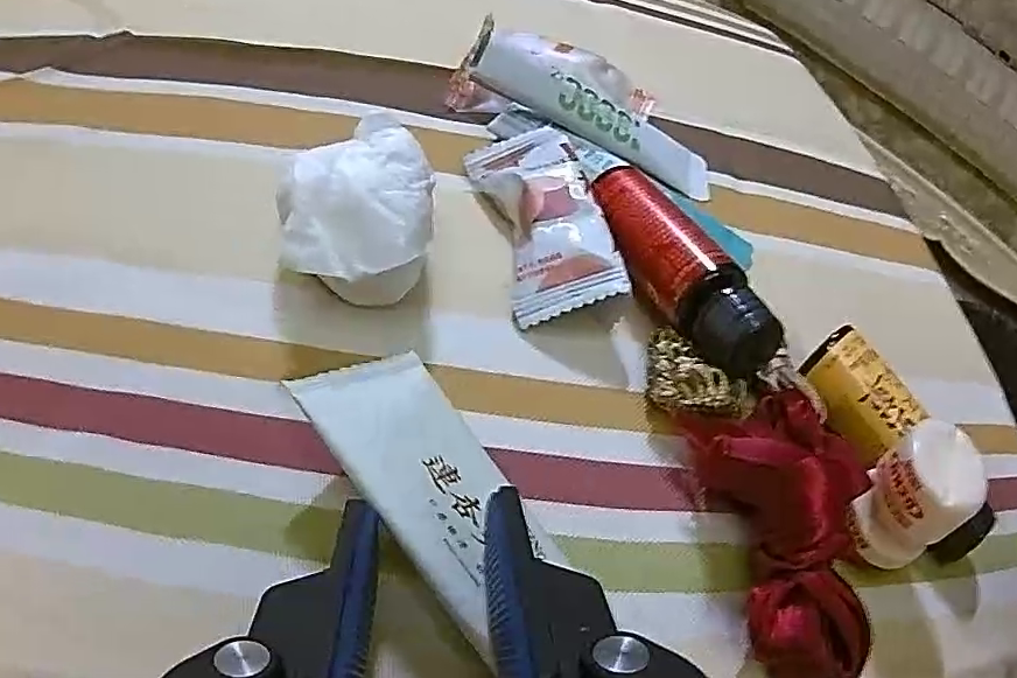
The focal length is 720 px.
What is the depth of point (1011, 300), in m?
1.245
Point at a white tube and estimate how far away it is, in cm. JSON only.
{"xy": [387, 421], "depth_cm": 13.7}
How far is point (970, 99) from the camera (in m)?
1.100
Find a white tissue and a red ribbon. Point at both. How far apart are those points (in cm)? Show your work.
White tissue: at (355, 204), depth ≈ 15.4 cm
Red ribbon: at (776, 458), depth ≈ 13.4 cm
Difference across the image ≈ 10.3 cm
Depth difference = 15.4 − 13.4 = 2.0 cm
Distance = √(difference across the image² + depth difference²) = √(10.3² + 2.0²) = 10.5 cm
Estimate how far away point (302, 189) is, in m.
0.155
